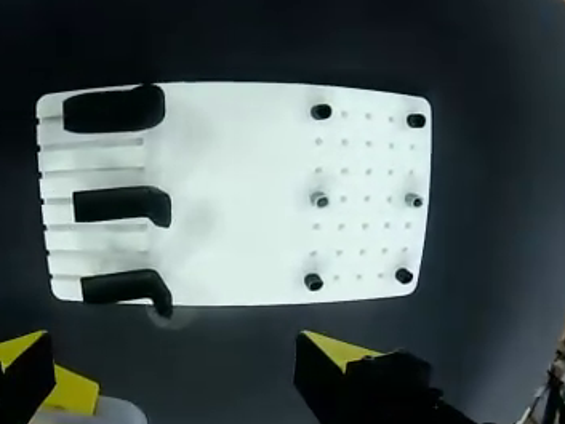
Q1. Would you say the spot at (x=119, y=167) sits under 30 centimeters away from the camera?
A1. yes

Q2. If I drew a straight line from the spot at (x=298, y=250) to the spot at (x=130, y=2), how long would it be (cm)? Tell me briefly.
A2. Approximately 21.8 centimeters.

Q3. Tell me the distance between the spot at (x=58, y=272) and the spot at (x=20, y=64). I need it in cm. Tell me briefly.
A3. Estimated: 16.7 centimeters.

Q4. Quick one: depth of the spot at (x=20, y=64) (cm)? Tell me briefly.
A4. Somewhere near 17.9 centimeters.

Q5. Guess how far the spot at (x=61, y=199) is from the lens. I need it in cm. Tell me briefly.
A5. 20.0 centimeters.

